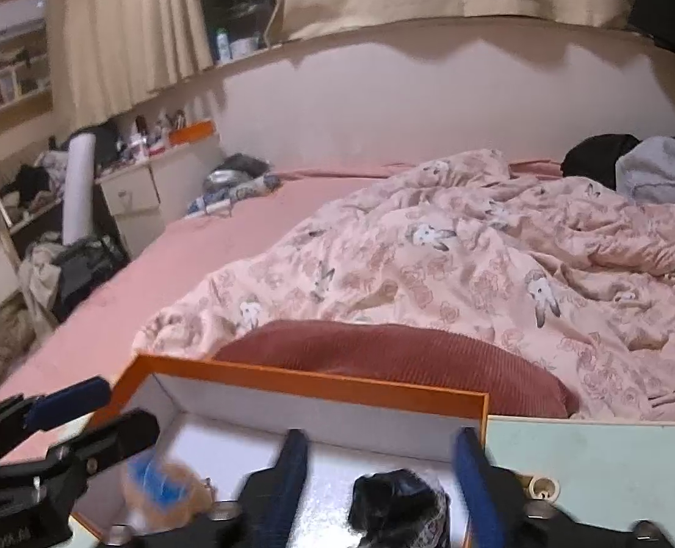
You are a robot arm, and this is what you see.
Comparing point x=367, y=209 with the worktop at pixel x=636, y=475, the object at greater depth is point x=367, y=209.
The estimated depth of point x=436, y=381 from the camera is 10.2 inches.
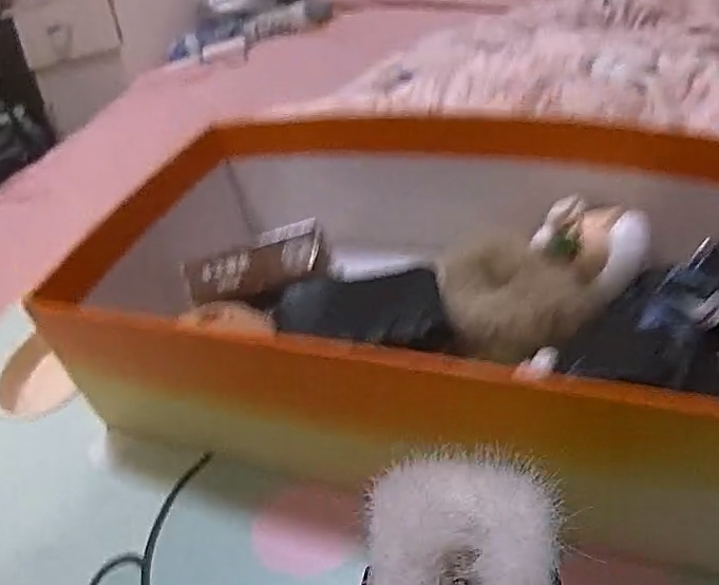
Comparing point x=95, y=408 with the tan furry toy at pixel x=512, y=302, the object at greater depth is point x=95, y=408.
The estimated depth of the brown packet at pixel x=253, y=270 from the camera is 9.7 inches.
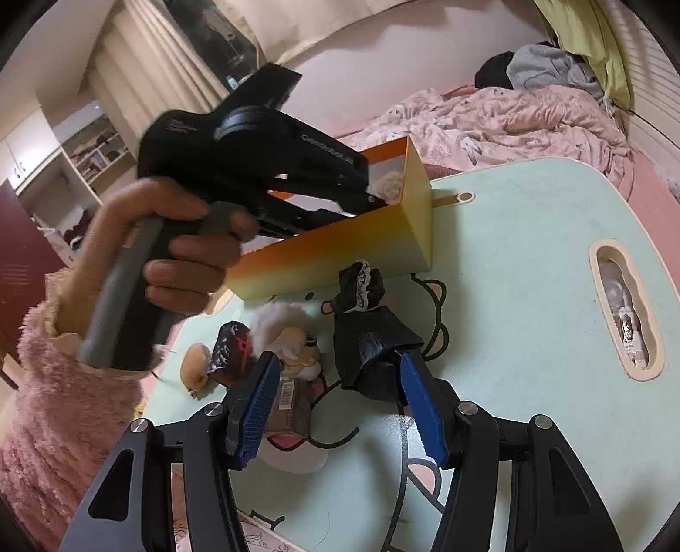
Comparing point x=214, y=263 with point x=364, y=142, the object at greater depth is point x=364, y=142.
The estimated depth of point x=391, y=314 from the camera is 6.2 inches.
